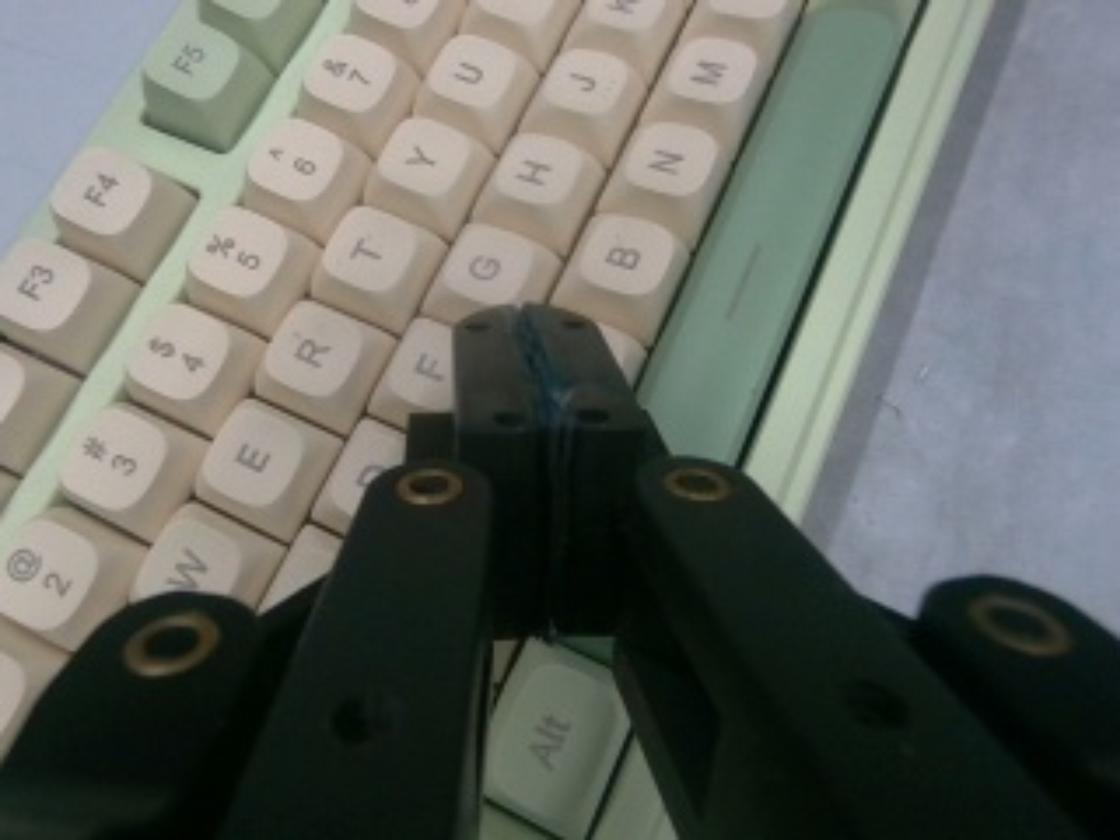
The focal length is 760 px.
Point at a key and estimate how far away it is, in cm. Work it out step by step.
Position in the image: (120, 208)
Endpoints: (92, 258), (139, 164)
Apparent size = √((139 − 92)² + (258 − 164)²) = 105 px
Real size ≈ 1.8 cm
Depth = focal length × real size ÷ apparent size = 760 × 1.8 ÷ 105 = 13.0 cm
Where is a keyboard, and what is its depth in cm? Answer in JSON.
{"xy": [362, 166], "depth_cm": 12.9}
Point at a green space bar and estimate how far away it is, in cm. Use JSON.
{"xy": [705, 390], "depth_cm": 11.0}
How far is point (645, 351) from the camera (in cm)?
11.9
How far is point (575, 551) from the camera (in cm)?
8.5
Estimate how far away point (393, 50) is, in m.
0.134
